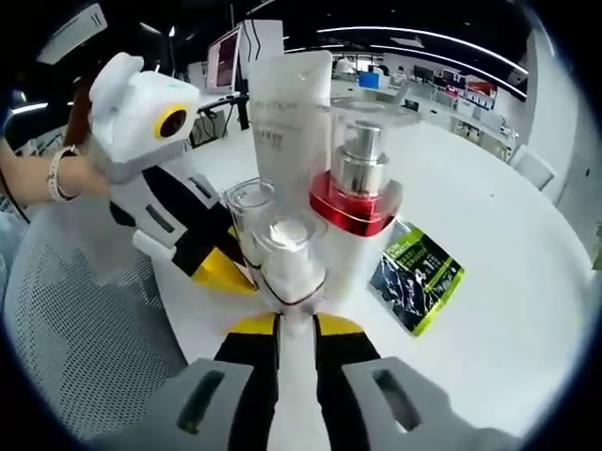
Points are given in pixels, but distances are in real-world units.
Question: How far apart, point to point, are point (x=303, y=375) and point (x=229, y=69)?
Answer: approx 72.6 cm

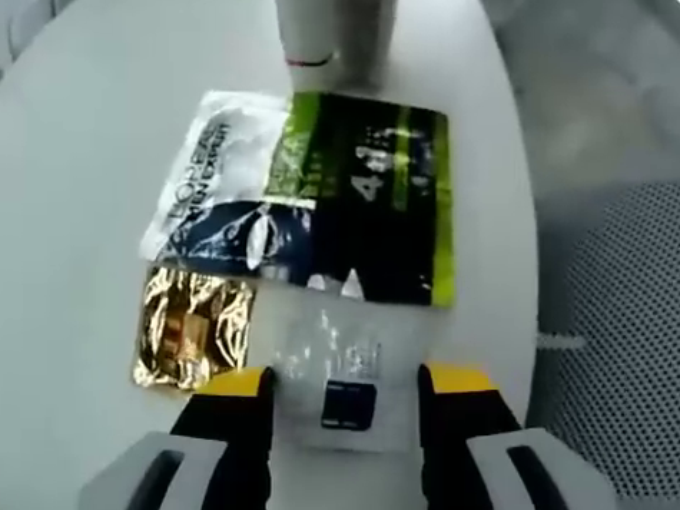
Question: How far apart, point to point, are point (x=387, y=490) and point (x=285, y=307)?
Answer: approx 10.0 cm

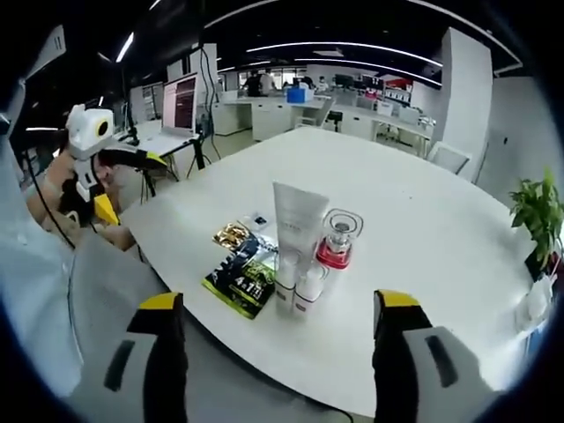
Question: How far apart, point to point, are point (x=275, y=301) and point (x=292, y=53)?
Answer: approx 585.0 cm

